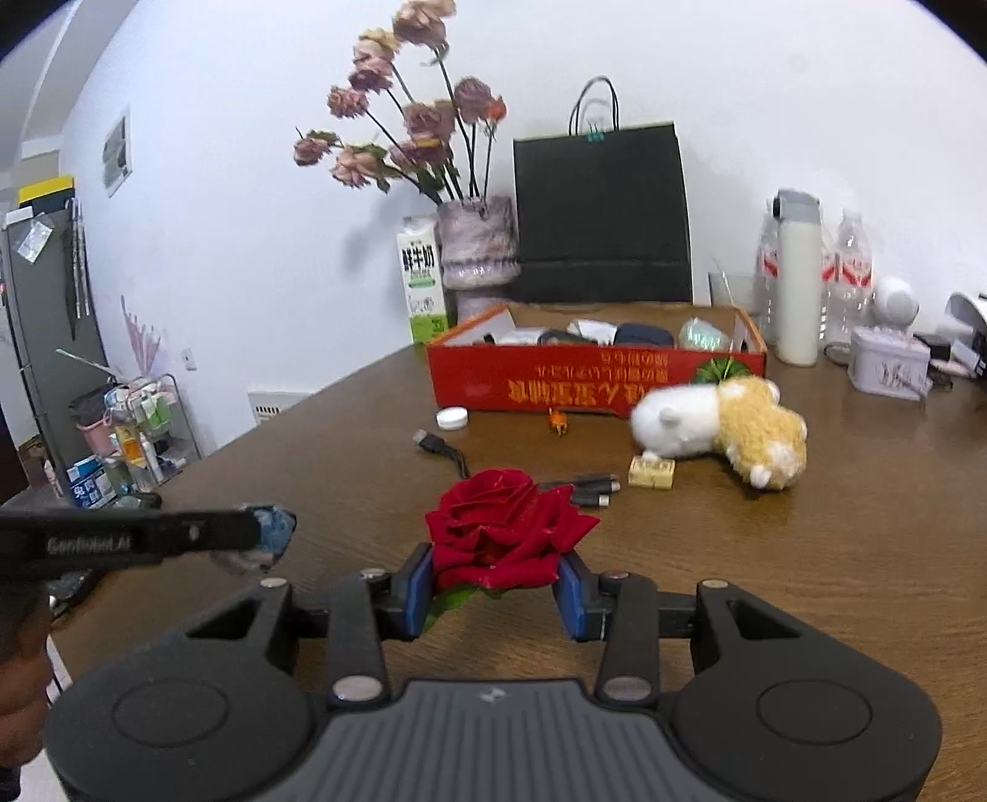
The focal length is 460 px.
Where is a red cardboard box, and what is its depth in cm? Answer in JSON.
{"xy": [556, 383], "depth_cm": 41.9}
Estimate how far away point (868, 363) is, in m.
0.400
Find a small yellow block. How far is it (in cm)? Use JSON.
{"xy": [652, 472], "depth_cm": 30.1}
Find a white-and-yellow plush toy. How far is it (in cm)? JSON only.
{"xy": [722, 426], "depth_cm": 29.9}
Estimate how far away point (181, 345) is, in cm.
138.2
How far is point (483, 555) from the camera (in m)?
0.124
